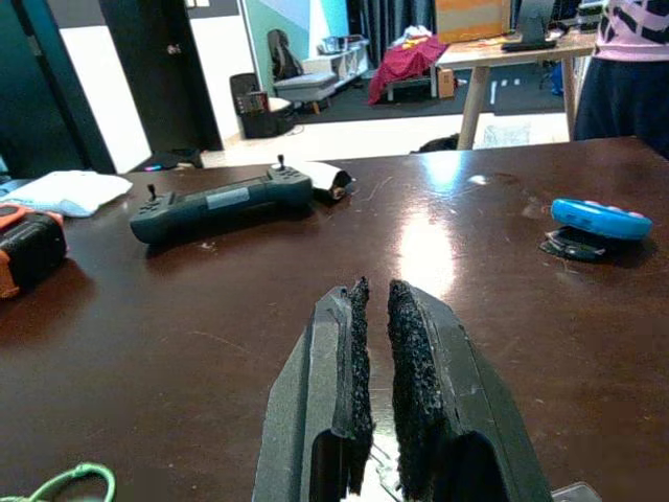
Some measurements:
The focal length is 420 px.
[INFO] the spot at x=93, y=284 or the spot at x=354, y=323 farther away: The spot at x=93, y=284.
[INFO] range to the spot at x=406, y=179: 0.534 m.
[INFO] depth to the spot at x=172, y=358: 0.296 m.
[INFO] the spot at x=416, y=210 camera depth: 0.453 m.
